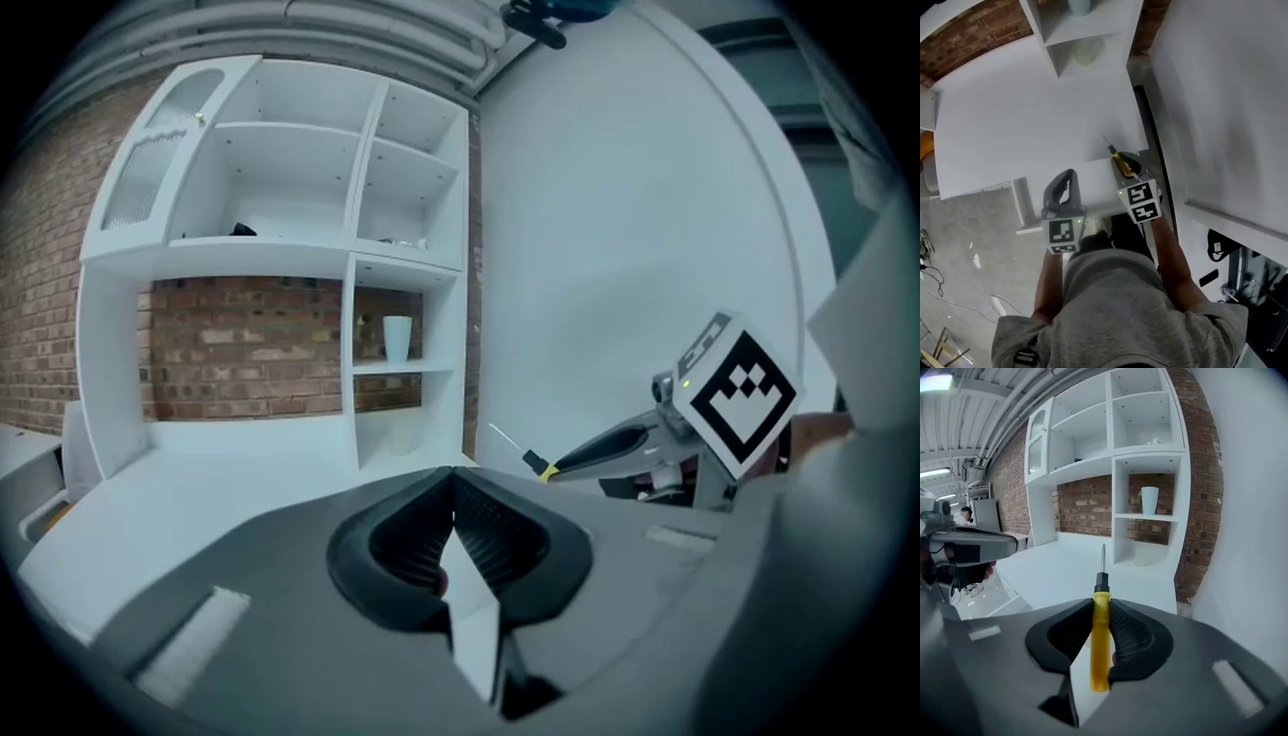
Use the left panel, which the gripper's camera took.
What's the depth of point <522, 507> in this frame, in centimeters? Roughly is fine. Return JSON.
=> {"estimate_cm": 7}
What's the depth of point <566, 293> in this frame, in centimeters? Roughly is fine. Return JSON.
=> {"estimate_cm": 67}
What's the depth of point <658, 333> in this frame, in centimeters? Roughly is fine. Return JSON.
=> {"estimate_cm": 45}
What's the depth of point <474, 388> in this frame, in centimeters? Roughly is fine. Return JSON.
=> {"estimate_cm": 103}
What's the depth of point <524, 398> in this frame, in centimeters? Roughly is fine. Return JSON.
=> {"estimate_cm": 83}
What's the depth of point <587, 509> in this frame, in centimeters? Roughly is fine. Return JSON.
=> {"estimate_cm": 6}
